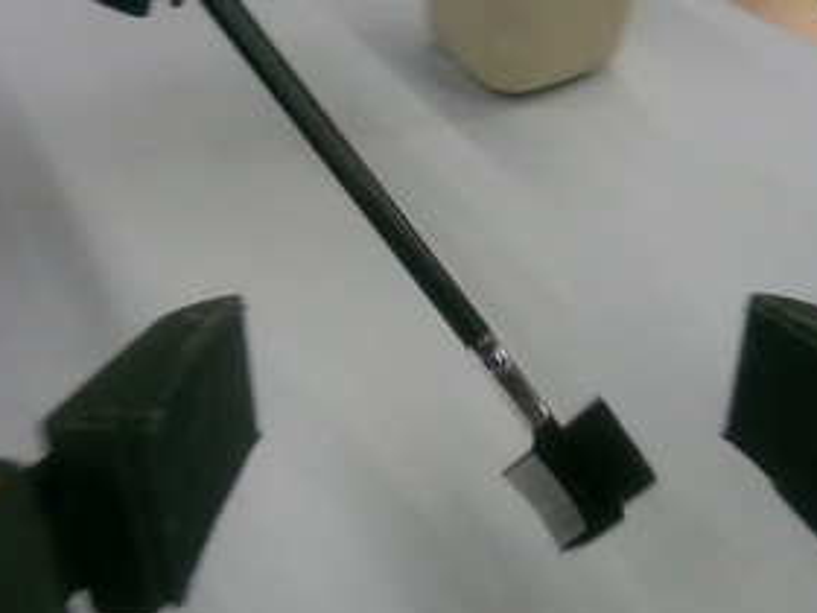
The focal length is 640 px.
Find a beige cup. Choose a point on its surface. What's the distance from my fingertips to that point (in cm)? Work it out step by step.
Where the fingertips would meet: pixel (498, 386), depth: about 11.2 cm
Beige cup: pixel (523, 45), depth: about 28.0 cm
Forward = object depth - fingertip depth = 28.0 - 11.2 = 16.8 cm
Right of the fingertips: about 2.5 cm
Down from the fingertips: about -14.2 cm
Straight-line distance = sqrt(forward^2 + right^2 + down^2) = sqrt(16.8^2 + 2.5^2 + (-14.2)^2) = 22.1 cm
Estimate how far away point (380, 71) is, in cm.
31.6
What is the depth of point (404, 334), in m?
0.218
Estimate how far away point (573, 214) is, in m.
0.258
